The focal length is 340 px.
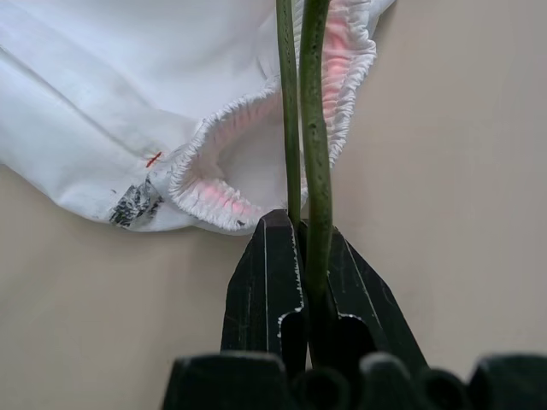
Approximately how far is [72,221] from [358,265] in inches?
5.05

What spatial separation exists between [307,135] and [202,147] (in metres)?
0.058

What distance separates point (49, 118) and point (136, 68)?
0.044m

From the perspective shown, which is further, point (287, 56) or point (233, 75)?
point (233, 75)

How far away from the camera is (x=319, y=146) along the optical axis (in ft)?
0.204

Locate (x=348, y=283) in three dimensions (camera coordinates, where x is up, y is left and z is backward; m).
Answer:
(-0.015, -0.015, -0.064)

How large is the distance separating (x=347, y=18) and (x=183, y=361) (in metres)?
0.121

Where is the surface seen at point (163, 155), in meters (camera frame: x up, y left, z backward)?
(0.020, 0.044, -0.142)

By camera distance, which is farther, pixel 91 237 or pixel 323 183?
pixel 91 237

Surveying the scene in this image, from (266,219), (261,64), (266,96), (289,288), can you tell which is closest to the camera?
(289,288)

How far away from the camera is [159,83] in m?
0.156

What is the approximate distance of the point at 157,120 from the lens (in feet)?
0.452

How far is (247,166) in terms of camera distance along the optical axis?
0.415ft

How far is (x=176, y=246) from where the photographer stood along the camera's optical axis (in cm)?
14.8

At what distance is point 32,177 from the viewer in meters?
0.133

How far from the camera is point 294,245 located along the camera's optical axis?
7.1cm

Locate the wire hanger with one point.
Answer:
(316, 129)

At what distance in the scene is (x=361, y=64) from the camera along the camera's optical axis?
0.120 m
